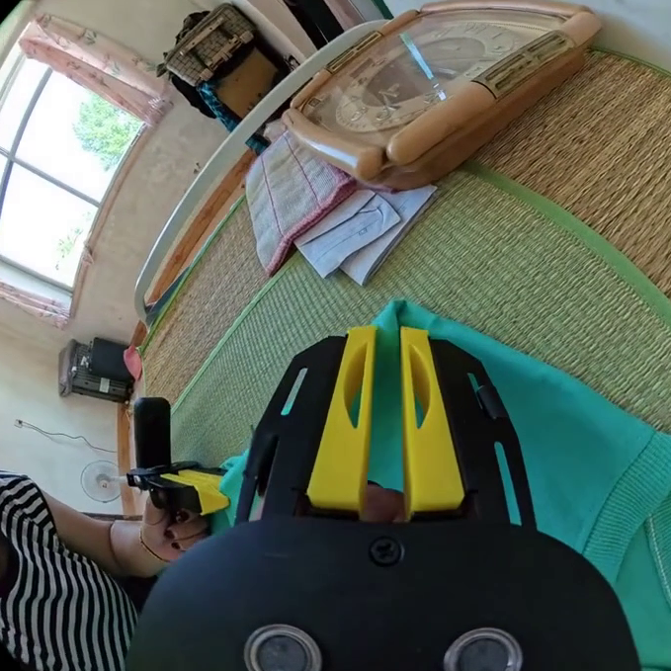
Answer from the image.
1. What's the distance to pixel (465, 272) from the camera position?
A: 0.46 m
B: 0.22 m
B
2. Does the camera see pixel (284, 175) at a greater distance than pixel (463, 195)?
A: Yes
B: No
A
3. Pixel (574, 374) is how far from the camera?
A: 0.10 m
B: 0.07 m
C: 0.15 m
C
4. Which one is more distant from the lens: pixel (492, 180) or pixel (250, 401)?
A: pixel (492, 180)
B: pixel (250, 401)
B
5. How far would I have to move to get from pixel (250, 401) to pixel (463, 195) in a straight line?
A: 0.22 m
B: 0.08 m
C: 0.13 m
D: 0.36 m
D
